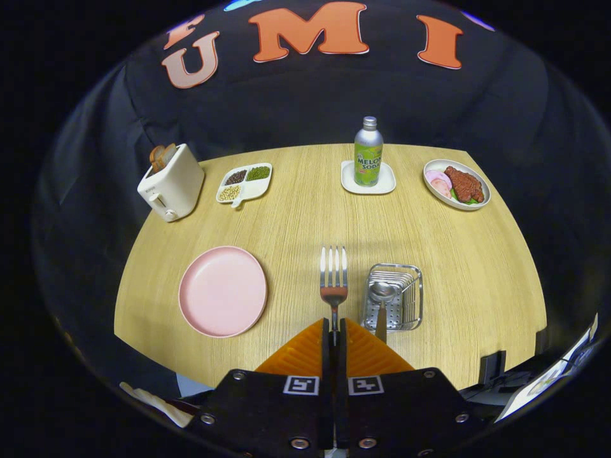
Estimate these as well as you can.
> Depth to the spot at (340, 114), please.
Depth: 60.5 centimetres.
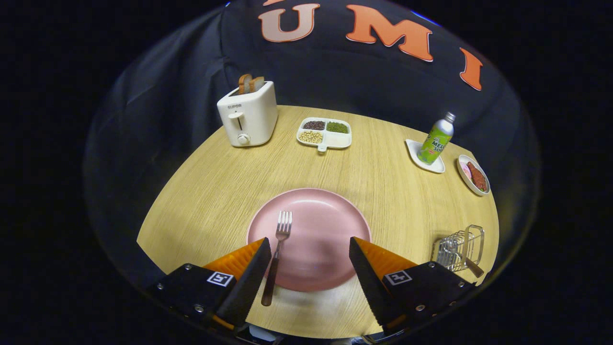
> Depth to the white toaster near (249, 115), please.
Depth: 33.0 centimetres.
